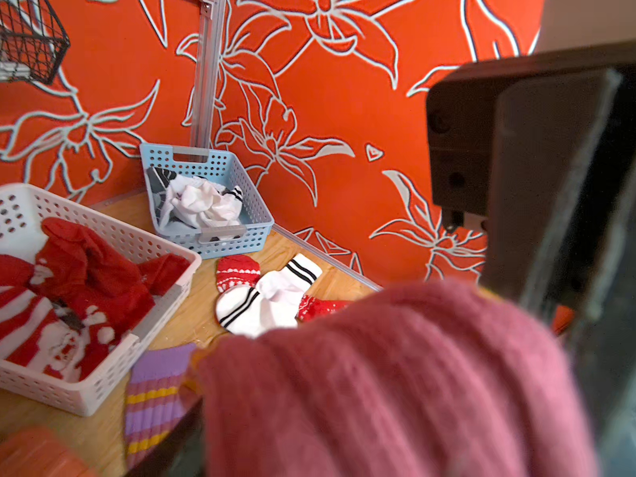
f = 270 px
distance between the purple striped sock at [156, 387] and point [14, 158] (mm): 400
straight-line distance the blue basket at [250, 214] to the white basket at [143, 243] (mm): 248
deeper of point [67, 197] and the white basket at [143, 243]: point [67, 197]
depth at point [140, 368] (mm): 366
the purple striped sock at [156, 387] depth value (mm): 355
